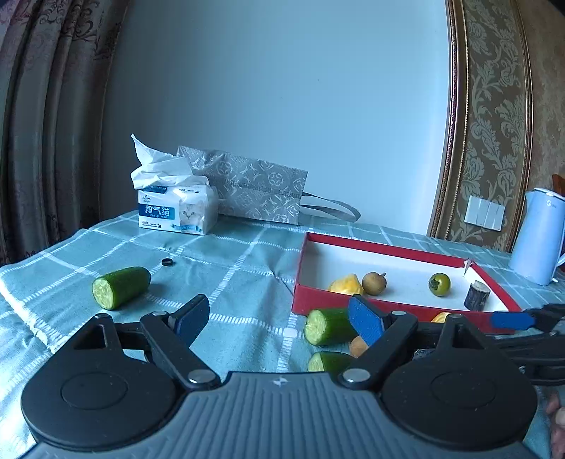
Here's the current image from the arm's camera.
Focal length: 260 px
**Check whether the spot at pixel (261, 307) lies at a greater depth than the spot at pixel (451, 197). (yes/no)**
no

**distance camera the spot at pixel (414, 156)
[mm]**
759 millimeters

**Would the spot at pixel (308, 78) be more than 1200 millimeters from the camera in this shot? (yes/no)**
no

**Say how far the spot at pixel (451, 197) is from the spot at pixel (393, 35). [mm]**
579 millimeters

